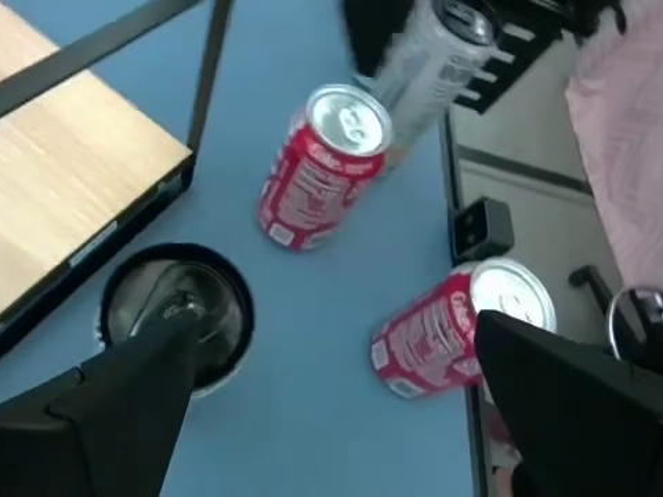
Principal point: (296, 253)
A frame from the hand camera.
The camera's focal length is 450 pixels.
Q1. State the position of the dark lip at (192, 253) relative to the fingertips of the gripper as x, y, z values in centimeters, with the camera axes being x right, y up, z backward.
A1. (-4.8, 1.9, -5.6)

